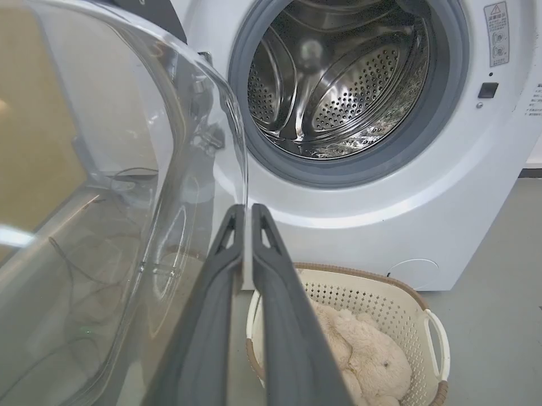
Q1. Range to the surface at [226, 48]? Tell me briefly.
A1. The surface at [226, 48] is at a depth of 36.4 cm.

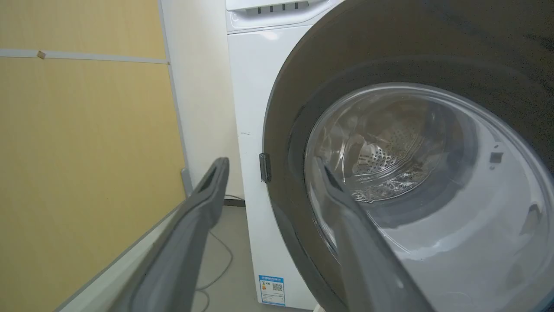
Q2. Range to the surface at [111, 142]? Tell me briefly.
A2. The surface at [111, 142] is at a depth of 71.8 cm.

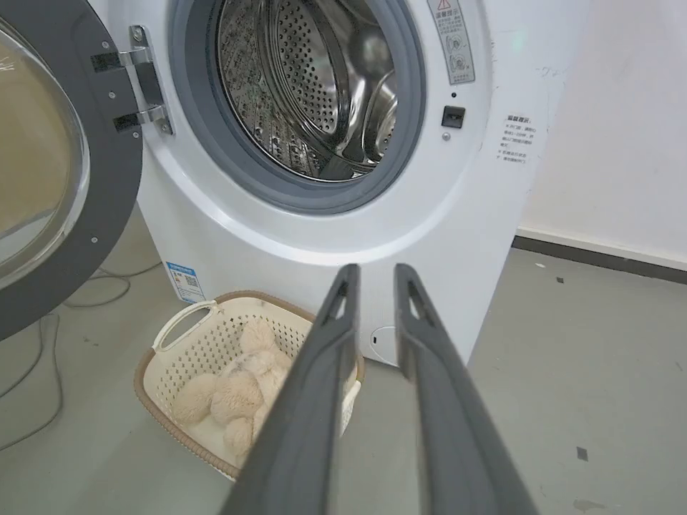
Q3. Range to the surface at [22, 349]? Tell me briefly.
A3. The surface at [22, 349] is at a depth of 73.1 cm.

